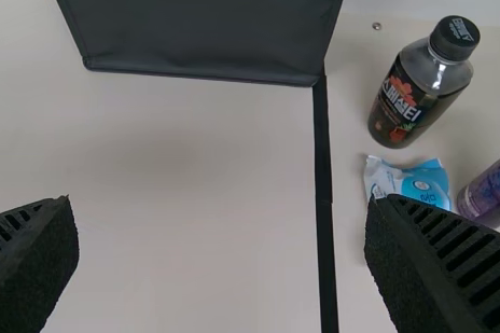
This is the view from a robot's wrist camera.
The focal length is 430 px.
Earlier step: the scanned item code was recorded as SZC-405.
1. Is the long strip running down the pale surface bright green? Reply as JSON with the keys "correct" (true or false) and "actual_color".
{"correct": false, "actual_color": "black"}
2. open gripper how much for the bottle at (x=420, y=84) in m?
0.07
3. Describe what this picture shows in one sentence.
Two black gripper fingers are over a pale surface with a black strip running along it, a dark panel-like object at the top, and a dark bottle, a small blue and white packet and part of a purple item on the right.
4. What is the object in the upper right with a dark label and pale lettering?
A plastic drink bottle
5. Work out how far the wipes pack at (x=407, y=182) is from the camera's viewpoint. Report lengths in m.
0.43
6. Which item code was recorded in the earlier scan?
The recorded item code was SZC-405.
